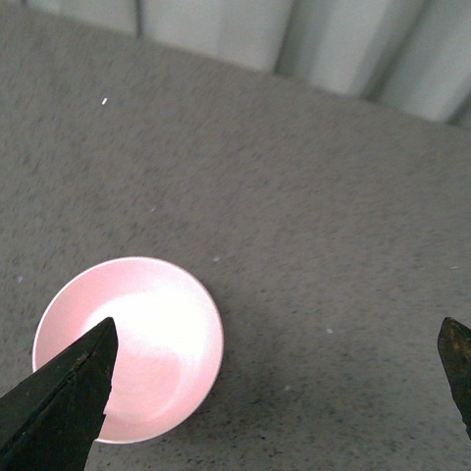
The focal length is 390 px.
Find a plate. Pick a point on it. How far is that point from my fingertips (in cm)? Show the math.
Where the fingertips would meet: pixel (269, 328), depth ≈ 10.0 cm
Plate: pixel (163, 311), depth ≈ 30.7 cm
Forward = object depth - fingertip depth = 30.7 - 10.0 = 20.7 cm
Right of the fingertips ≈ -6.7 cm
Down from the fingertips ≈ 3.4 cm
Distance = √(forward² + right² + down²) = √(20.7² + (-6.7)² + 3.4²) = 22.0 cm
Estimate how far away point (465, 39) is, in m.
0.405
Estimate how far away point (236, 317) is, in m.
0.319
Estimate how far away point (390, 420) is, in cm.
29.8
